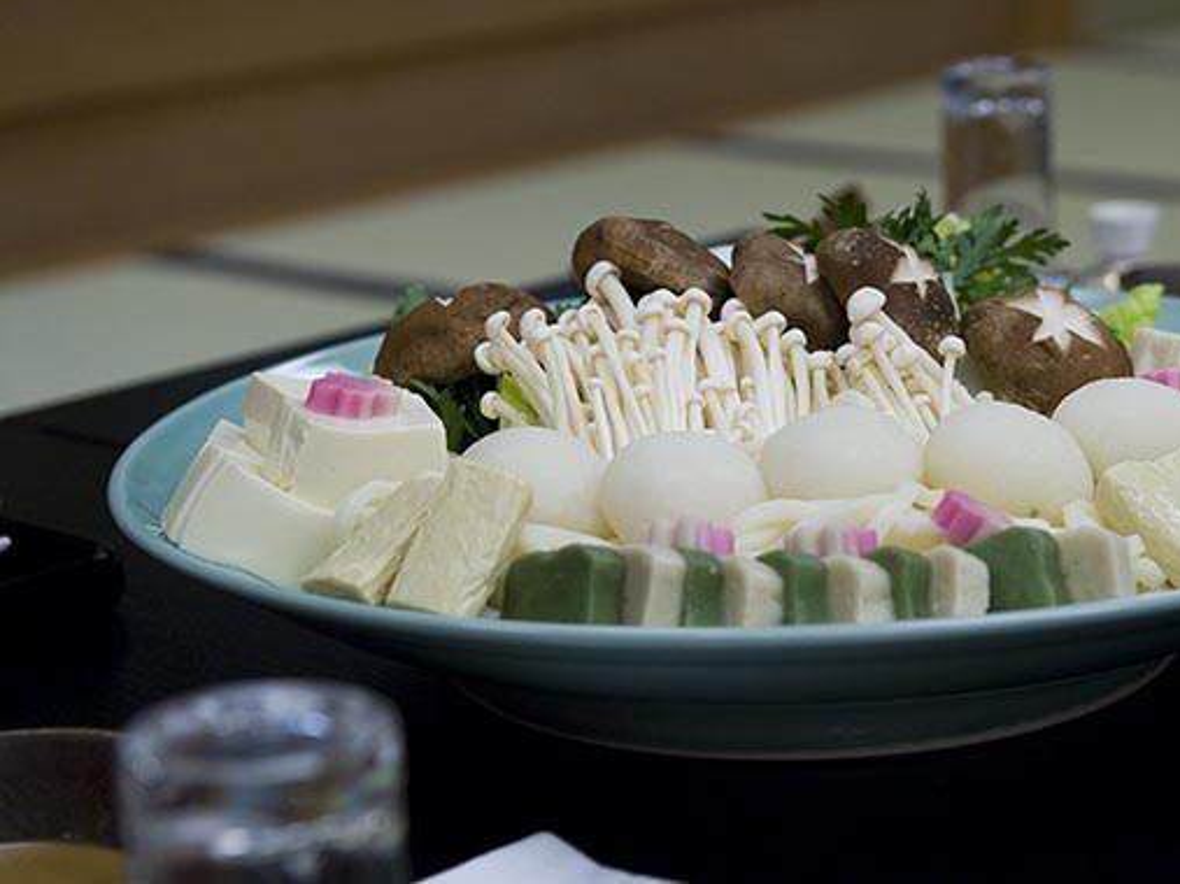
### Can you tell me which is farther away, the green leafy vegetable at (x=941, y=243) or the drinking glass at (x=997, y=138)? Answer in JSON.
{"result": "drinking glass"}

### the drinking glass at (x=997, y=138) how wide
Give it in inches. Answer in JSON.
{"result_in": 2.0}

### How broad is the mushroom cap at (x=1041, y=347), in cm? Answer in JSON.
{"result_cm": 5.5}

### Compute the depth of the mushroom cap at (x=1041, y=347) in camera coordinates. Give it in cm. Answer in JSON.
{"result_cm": 126.4}

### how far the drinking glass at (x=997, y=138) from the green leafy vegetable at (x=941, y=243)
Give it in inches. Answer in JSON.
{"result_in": 20.0}

